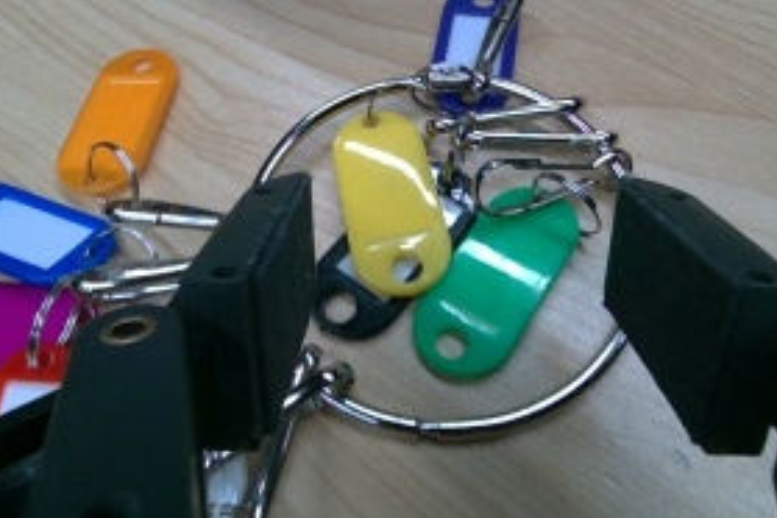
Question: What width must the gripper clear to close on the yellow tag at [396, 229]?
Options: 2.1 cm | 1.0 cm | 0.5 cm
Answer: 2.1 cm

